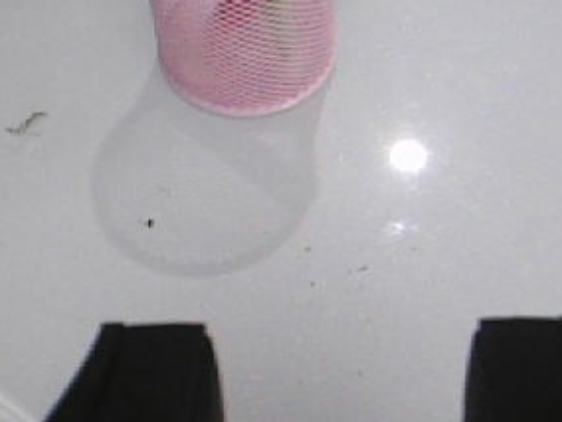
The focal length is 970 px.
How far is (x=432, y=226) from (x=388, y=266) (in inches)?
1.00

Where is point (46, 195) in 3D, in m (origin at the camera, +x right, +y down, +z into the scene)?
(-0.096, -0.007, 0.405)

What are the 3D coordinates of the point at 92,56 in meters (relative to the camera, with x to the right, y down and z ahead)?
(-0.085, -0.070, 0.441)

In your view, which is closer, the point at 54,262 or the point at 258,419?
the point at 258,419

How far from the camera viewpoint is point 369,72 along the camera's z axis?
1.421 ft

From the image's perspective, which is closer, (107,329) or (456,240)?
(107,329)

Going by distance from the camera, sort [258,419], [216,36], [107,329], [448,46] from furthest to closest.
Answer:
[448,46] → [216,36] → [258,419] → [107,329]

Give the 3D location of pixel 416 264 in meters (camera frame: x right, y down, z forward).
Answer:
(0.054, 0.021, 0.386)

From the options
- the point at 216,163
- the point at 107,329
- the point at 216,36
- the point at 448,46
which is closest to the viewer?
the point at 107,329

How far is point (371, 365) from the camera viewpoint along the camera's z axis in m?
0.37

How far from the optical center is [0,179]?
0.41 m

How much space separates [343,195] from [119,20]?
5.47 inches

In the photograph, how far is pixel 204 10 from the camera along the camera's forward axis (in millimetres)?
371

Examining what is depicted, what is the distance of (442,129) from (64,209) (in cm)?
16.2

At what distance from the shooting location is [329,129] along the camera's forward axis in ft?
1.37

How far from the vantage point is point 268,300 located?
0.38 metres

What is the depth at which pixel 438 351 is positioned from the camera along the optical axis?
1.209ft

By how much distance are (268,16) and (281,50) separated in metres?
0.02

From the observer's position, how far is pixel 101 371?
10.4 cm

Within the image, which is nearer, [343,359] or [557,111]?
[343,359]

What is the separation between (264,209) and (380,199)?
0.05 meters

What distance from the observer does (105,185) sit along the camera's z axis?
1.335 ft

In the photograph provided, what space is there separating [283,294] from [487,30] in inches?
6.37
